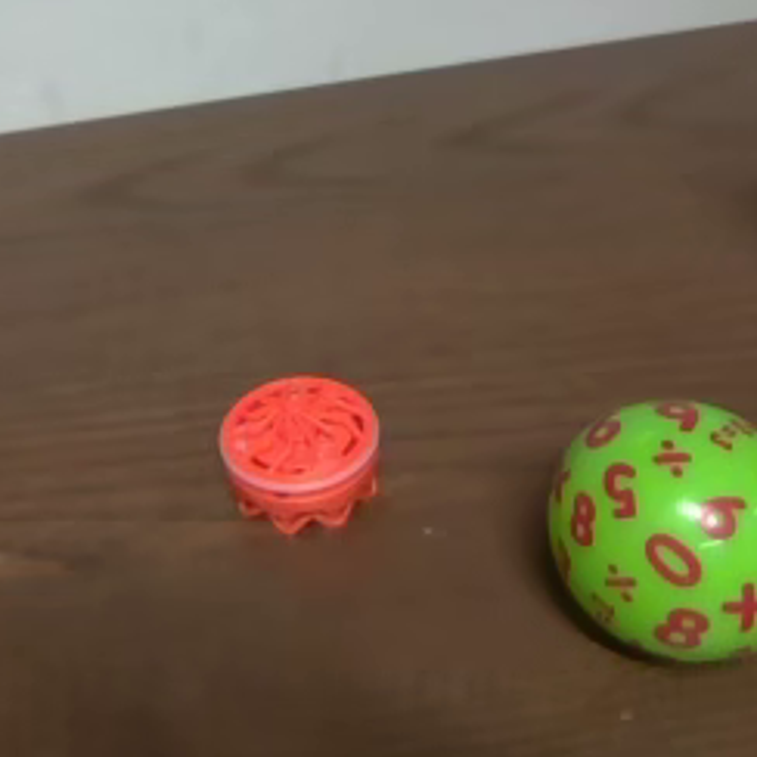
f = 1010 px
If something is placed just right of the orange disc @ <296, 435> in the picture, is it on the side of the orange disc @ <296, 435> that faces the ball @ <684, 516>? yes
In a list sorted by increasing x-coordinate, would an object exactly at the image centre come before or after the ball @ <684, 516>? before
